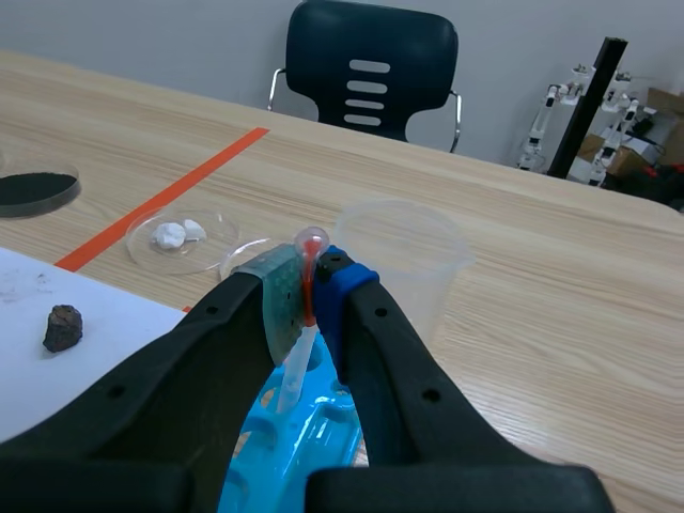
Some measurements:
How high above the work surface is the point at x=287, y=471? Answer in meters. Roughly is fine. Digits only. 0.08
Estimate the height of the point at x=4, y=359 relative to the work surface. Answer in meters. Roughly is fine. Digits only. 0.00
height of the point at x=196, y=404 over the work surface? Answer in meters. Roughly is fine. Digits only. 0.16
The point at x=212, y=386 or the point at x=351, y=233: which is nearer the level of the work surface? point at x=351, y=233
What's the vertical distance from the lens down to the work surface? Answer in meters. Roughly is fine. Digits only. 0.23
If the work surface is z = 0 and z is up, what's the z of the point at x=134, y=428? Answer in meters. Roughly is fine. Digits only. 0.17
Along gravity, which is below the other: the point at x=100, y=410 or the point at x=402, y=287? point at x=402, y=287
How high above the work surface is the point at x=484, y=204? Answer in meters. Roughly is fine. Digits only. 0.00
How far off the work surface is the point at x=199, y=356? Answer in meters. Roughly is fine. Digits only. 0.17
